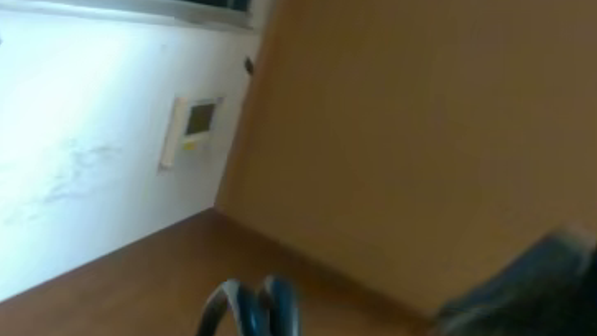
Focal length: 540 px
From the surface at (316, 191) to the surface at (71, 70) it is 0.541 m.
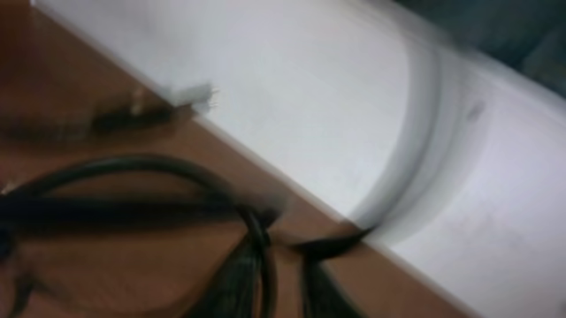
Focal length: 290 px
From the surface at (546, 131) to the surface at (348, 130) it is 0.293 m.
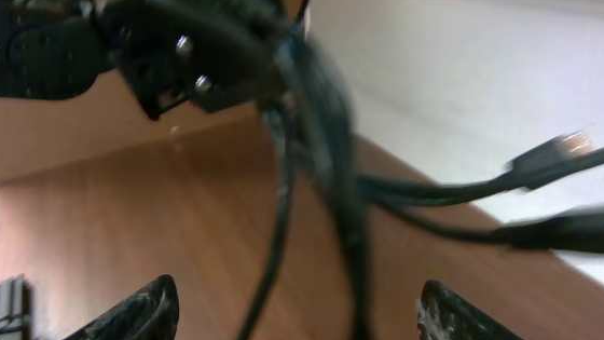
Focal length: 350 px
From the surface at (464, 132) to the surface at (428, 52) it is 0.169 m.
